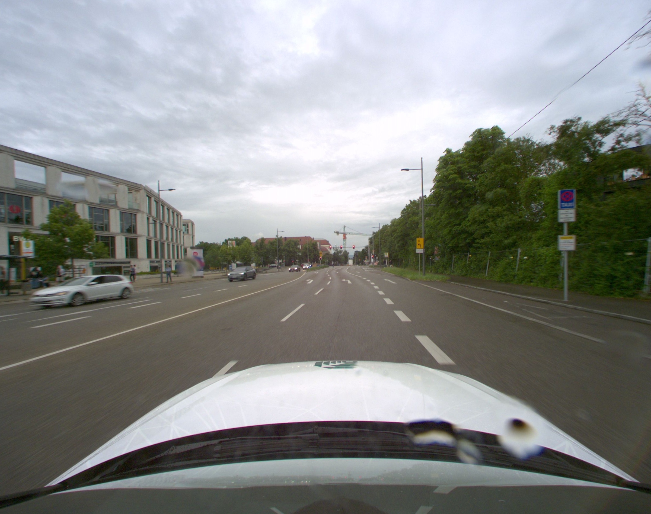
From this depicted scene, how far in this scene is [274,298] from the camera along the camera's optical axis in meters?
11.8

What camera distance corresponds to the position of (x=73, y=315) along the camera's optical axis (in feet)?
31.6

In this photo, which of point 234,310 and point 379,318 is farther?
point 234,310

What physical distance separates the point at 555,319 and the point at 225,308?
384 inches

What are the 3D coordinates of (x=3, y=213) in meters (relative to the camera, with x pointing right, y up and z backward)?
(-35.21, 4.64, -29.92)

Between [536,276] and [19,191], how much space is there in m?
49.9

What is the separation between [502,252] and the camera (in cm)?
1883

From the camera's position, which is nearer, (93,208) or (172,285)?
(172,285)

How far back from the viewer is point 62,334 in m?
6.42

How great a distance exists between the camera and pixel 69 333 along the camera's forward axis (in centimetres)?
648

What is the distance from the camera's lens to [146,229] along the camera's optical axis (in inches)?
1837

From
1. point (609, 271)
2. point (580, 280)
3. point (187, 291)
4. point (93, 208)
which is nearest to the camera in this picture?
point (609, 271)

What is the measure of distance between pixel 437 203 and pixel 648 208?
17.8 m

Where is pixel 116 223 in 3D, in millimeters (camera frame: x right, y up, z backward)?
(-31821, 5012, -41248)

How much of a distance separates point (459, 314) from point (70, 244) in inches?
981

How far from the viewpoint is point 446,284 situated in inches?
671

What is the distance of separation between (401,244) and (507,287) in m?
38.3

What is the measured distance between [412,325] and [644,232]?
1100cm

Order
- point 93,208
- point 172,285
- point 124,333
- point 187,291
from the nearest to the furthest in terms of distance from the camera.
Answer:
point 124,333
point 187,291
point 172,285
point 93,208

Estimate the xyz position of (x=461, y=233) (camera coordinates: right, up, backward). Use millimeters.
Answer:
(12808, 2179, -24368)

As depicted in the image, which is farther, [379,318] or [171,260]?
[171,260]

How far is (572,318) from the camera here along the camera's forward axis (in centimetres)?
660

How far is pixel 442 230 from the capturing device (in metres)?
27.1
